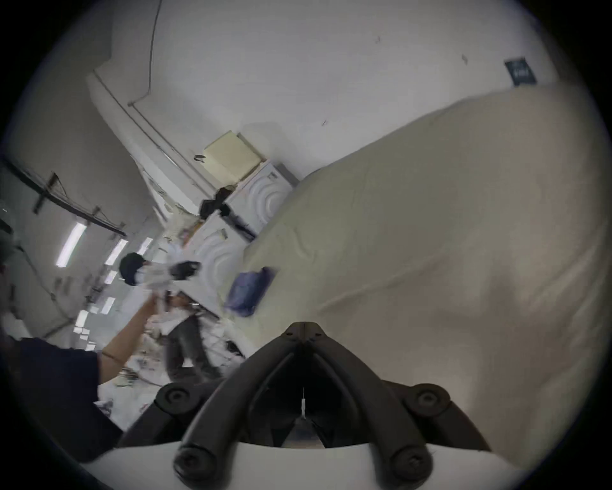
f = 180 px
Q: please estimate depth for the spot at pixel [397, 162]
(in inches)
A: Around 19.9 inches.
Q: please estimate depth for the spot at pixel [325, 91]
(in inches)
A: 33.5 inches.
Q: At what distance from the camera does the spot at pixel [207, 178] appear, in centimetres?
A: That's 192.5 centimetres.
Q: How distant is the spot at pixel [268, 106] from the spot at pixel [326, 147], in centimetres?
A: Around 56.9 centimetres, point to point.
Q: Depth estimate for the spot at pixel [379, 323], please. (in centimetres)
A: Approximately 23.0 centimetres.
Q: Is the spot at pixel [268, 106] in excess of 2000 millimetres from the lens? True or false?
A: false
